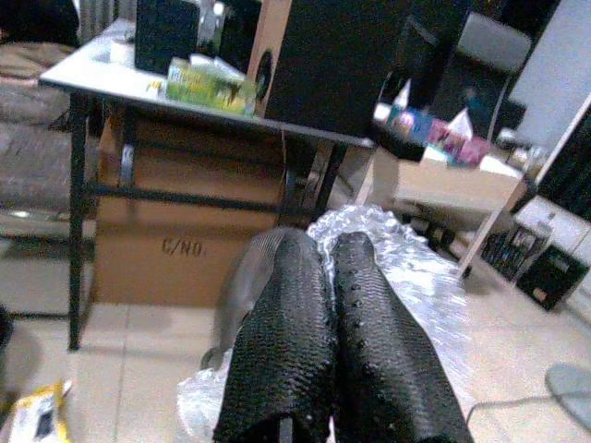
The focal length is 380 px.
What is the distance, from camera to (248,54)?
3.352 ft

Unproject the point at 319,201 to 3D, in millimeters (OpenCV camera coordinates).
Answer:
(62, -32, 986)

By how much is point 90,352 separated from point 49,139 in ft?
1.972

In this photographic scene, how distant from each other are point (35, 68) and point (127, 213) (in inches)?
35.56

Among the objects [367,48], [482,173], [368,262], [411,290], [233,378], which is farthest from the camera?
[482,173]

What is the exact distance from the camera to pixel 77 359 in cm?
95.2

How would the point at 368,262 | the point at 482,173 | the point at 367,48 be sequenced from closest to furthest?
the point at 368,262 → the point at 367,48 → the point at 482,173

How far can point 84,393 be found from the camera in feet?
2.908

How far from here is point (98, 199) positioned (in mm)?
951

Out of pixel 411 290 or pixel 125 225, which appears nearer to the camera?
pixel 411 290

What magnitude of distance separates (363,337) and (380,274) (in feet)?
0.063

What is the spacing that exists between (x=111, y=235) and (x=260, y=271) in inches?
18.21

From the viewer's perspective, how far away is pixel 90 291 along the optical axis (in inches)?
43.42

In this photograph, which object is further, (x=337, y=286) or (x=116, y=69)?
(x=116, y=69)

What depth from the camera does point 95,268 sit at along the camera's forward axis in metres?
1.050

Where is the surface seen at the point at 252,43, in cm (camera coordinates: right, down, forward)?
(-11.6, -45.9, 101.1)

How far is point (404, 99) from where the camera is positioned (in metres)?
1.036

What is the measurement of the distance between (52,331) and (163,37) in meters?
0.820

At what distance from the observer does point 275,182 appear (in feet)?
3.388

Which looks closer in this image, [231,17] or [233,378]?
[233,378]

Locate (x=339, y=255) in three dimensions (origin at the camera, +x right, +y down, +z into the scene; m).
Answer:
(0.010, 0.009, 0.086)

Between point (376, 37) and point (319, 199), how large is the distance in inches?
15.87

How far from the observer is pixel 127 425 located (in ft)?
2.807
